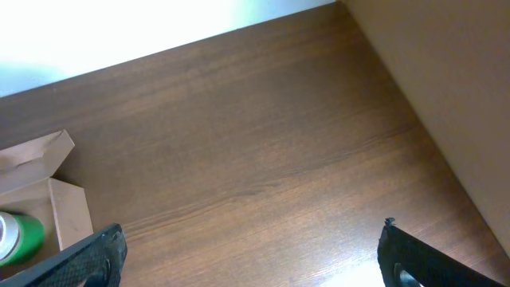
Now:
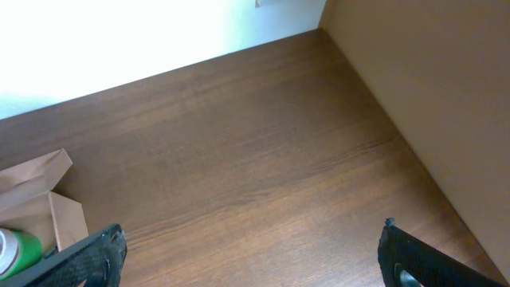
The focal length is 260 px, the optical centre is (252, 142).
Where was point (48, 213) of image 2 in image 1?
[48, 199]
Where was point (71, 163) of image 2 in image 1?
[73, 145]
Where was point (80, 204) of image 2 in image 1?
[82, 189]
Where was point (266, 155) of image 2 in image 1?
[276, 142]
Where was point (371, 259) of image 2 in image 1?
hidden
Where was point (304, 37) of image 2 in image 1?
[320, 11]
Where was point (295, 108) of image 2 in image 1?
[308, 91]
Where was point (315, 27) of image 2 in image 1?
[333, 0]
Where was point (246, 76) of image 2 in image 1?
[256, 56]
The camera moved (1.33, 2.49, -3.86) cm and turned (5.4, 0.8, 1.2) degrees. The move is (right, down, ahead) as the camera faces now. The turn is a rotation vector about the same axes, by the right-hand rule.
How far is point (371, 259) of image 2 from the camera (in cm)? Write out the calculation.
Match in image 1: hidden, so can't triangulate
Depth ≈ 52.8 cm
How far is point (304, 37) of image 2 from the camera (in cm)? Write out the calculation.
Match in image 1: (320, 11)
Lens distortion: small
Corrected for the turn = (320, 11) rotated by (-5.4, -0.8, -1.2) degrees = (311, 40)
Shift in x = 311 - 304 = 7 px, too small to triangulate
Depth ≈ 79.8 cm
